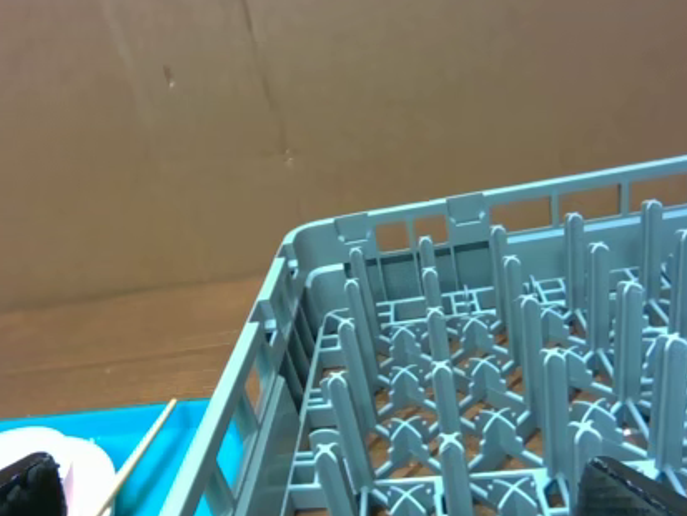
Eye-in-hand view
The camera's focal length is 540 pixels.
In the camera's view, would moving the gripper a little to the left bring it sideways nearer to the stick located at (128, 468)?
Yes.
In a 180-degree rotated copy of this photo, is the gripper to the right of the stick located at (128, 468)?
No.
